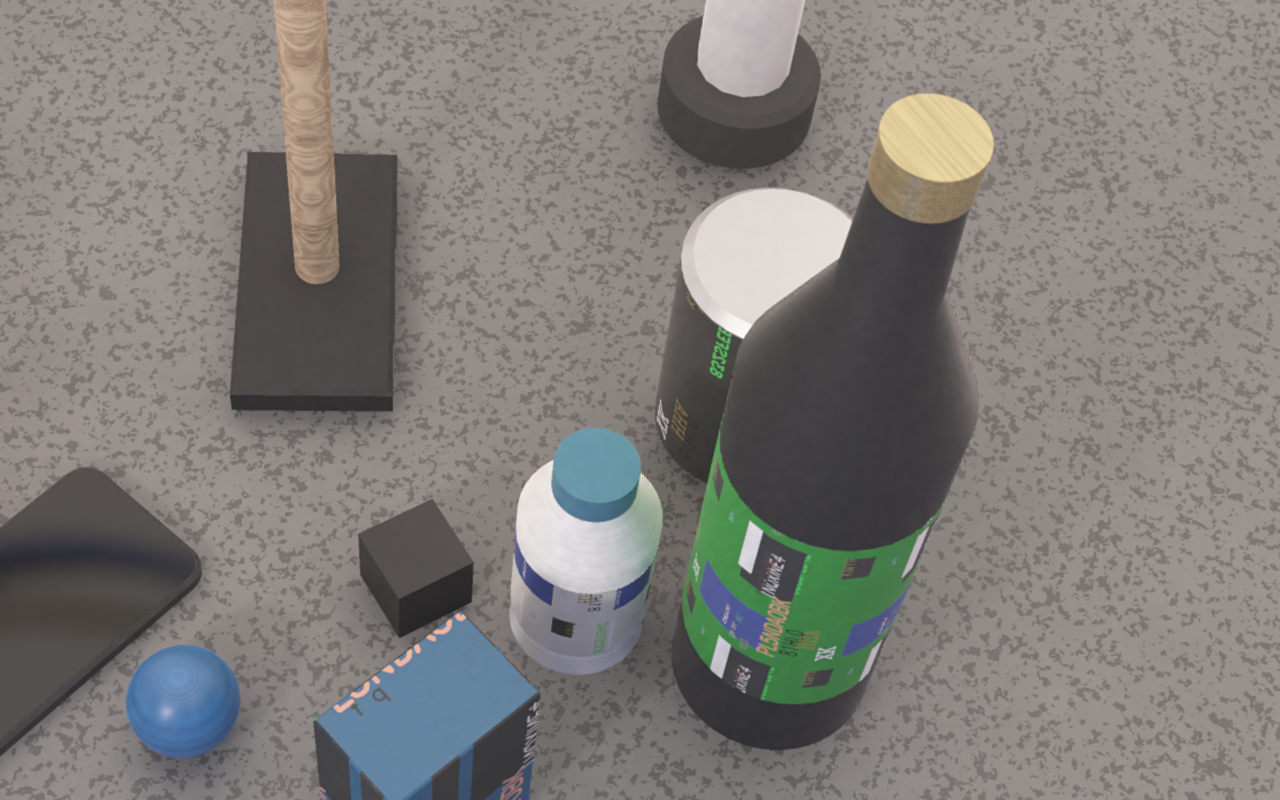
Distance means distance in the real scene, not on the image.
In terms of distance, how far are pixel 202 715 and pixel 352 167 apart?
268 millimetres

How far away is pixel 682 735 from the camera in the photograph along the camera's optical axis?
757 mm

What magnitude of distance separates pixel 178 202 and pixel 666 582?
0.272 m

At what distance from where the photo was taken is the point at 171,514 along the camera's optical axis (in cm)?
78.9

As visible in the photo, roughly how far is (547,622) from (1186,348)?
321 millimetres

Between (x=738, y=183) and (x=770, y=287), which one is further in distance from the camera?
(x=738, y=183)

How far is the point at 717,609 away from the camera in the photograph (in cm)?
69.7

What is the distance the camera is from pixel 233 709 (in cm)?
72.0

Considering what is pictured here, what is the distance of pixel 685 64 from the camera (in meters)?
0.898

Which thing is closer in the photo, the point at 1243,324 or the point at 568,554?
the point at 568,554

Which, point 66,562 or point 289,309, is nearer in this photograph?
point 66,562

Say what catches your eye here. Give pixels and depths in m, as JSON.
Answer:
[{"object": "ball", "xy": [183, 701], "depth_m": 0.706}, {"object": "cube", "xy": [415, 567], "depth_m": 0.750}]

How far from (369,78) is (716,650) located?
13.61 inches

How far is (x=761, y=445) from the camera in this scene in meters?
0.610

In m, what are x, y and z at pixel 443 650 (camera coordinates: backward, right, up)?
(-0.663, -0.064, -0.081)

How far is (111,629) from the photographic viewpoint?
0.751m

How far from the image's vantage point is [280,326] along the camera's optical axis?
32.46 inches

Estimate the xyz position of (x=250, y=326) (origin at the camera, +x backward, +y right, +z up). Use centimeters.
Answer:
(-82.3, -15.7, 3.0)
